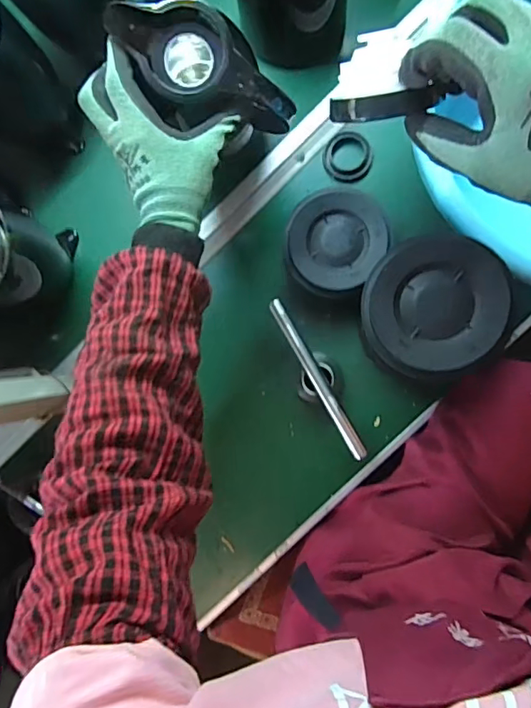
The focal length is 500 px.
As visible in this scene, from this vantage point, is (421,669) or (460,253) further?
(460,253)

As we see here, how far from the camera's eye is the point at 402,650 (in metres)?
0.33

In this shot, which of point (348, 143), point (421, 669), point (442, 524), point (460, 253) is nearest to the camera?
point (421, 669)

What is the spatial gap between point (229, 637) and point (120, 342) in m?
0.47

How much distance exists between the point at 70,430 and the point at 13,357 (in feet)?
1.24

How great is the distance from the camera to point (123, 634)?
26.3 cm

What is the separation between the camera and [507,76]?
258mm

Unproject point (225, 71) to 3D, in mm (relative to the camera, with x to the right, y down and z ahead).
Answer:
(-33, -234, 412)

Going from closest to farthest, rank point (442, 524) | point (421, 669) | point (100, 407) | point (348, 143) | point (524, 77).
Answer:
point (524, 77) → point (421, 669) → point (100, 407) → point (442, 524) → point (348, 143)

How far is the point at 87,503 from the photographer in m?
0.33

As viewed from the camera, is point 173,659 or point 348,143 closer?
point 173,659

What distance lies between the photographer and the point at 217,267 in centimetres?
65.4

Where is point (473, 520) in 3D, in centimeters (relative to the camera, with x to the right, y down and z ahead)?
(21.6, 17.3, 51.8)

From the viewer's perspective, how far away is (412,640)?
1.141 ft

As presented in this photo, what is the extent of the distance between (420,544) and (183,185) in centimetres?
42.7

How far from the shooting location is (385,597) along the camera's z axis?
0.51 meters

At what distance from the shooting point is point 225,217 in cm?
64.3

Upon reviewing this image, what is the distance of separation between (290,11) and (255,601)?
2.387 ft

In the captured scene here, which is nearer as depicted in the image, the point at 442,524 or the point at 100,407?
the point at 100,407

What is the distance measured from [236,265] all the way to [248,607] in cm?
45.7

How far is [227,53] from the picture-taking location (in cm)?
40.5

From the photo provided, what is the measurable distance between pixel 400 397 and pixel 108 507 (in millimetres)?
402

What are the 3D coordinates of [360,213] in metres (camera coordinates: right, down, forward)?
(0.107, -0.158, 0.562)
